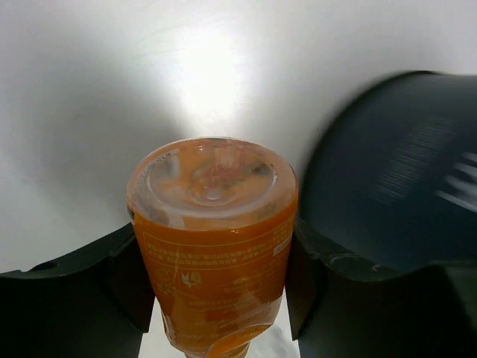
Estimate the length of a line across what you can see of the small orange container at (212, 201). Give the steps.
Physical size ≈ 5.1 cm
Edge pixels: (140, 247), (289, 247)
Size in pixels = 289 - 140 = 149 px
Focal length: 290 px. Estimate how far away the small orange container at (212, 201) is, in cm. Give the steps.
Depth = focal length × physical size / size in pixels = 290 × 5.1 / 149 = 9.9 cm
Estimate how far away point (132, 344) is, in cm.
10.0
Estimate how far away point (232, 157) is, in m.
0.118
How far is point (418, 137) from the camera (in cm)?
18.9
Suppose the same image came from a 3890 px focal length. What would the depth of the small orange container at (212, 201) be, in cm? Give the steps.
Depth = focal length × physical size / size in pixels = 3890 × 5.1 / 149 = 133.1 cm
